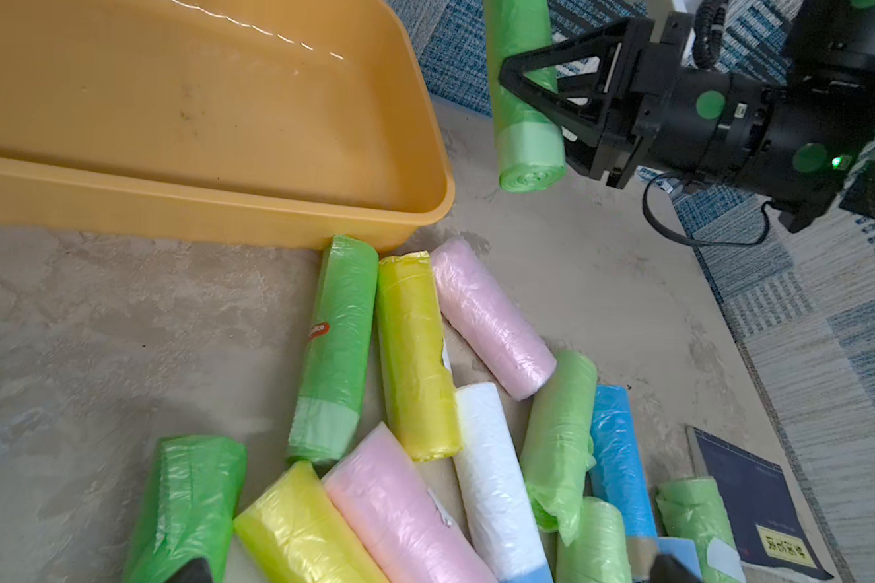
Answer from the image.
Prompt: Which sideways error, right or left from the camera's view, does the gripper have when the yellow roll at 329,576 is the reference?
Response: right

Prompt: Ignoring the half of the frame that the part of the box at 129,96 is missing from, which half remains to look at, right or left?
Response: left

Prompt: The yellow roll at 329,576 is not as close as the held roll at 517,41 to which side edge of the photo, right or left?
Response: right

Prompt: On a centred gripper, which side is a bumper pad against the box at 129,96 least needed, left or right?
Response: right

